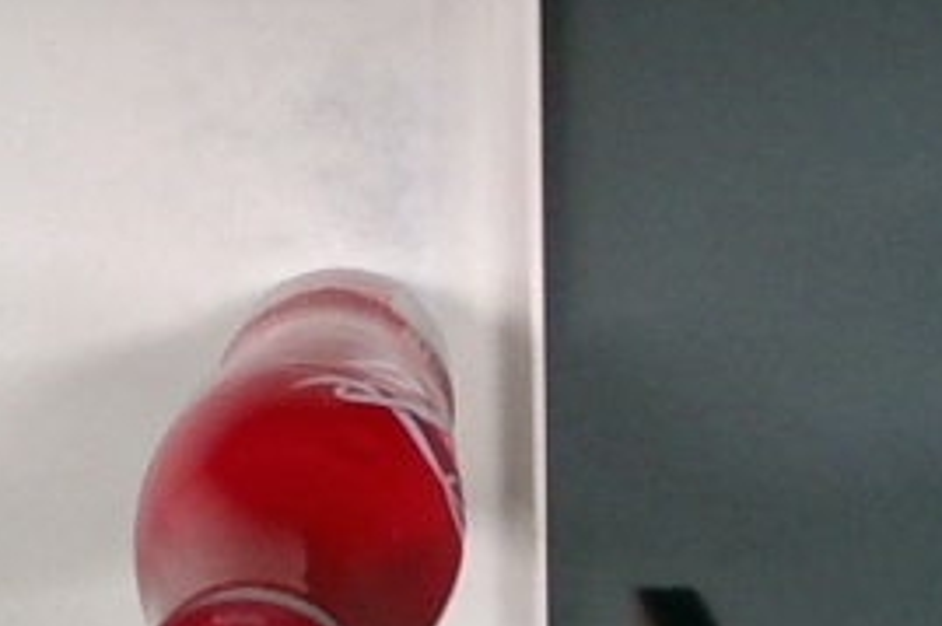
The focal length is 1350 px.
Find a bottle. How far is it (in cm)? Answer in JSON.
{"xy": [302, 491], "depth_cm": 18.7}
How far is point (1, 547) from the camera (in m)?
0.325
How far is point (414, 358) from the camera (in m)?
0.271
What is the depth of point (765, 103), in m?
0.311
